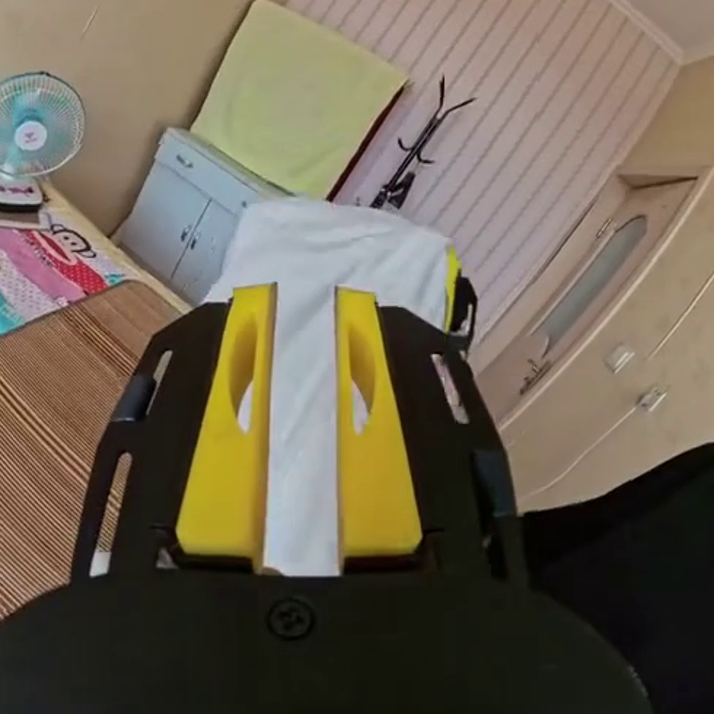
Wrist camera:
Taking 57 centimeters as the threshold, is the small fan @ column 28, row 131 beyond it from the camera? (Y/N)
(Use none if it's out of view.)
Y
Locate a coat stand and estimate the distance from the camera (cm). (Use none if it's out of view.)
column 414, row 155, 190 centimeters
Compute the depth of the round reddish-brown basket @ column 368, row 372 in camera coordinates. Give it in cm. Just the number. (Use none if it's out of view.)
none
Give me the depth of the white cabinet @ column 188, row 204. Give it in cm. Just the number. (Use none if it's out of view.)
184
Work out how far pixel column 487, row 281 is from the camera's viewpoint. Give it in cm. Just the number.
221
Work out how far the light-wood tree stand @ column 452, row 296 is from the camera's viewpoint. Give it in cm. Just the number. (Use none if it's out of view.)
none
